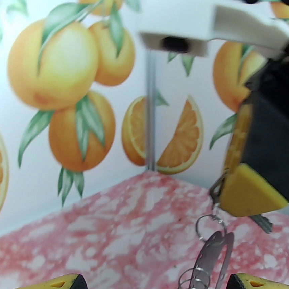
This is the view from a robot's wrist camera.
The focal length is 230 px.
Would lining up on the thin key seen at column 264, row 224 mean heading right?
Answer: Yes
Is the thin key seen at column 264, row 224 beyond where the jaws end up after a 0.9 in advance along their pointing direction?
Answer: Yes
